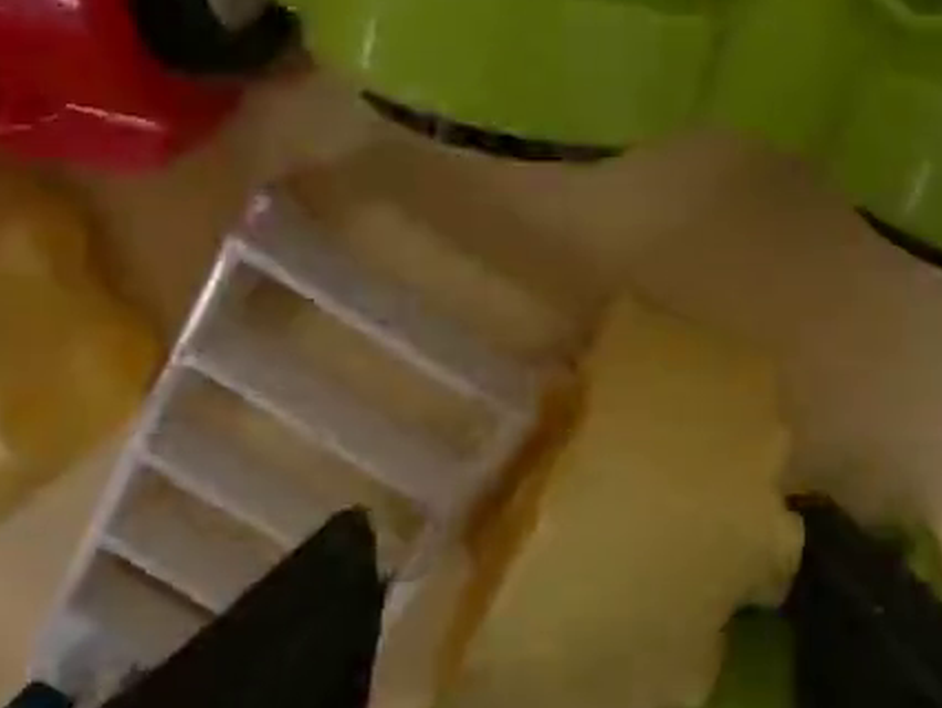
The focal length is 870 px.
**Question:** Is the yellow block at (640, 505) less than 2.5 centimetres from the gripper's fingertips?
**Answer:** yes

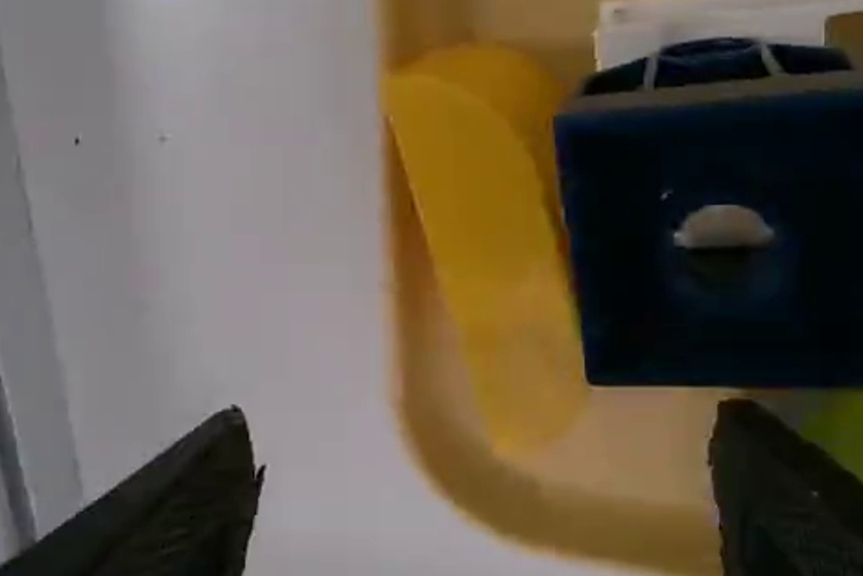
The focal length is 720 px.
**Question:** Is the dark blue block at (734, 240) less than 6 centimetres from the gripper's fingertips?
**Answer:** yes

